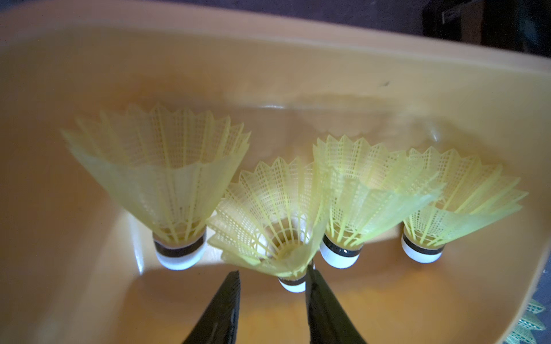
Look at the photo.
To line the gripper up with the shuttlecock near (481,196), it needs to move 5.1 inches to the right.
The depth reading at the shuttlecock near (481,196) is 4.7 inches.
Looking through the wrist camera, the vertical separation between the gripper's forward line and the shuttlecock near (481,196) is 0.8 inches up.
